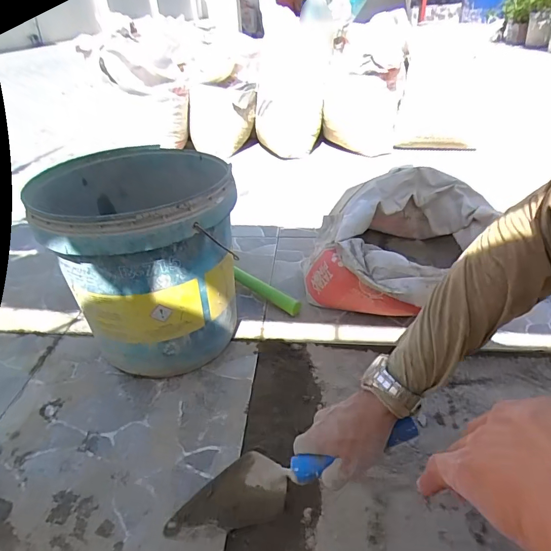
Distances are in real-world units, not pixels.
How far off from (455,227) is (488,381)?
304 millimetres

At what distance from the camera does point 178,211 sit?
1.737ft

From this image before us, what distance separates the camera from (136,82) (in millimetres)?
1456

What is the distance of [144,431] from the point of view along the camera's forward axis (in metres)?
0.619

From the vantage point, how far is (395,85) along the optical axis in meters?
1.473

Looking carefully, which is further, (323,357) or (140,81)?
(140,81)

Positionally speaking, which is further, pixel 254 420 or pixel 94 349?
pixel 94 349

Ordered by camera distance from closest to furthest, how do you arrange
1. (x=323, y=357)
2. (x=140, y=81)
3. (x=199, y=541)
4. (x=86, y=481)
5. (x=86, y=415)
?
(x=199, y=541)
(x=86, y=481)
(x=86, y=415)
(x=323, y=357)
(x=140, y=81)

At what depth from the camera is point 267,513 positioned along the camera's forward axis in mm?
507

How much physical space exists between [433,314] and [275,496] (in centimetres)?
31.4

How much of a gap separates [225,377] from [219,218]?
0.291 metres

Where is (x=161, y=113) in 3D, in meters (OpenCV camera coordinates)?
(-0.441, -0.629, 1.531)

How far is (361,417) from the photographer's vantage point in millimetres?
416

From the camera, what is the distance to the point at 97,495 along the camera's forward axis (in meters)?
0.541

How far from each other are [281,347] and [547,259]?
19.38 inches

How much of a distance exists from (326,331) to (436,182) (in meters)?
0.371

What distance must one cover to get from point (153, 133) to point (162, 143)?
0.059m

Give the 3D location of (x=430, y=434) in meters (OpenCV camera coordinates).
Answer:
(0.242, 0.248, 0.617)

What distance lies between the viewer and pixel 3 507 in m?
0.531

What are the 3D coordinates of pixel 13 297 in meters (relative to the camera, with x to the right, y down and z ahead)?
(-0.600, 0.051, 0.906)

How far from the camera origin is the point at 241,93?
1489mm

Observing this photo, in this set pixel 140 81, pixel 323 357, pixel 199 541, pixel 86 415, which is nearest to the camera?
pixel 199 541

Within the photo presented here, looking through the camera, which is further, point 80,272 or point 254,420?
point 254,420
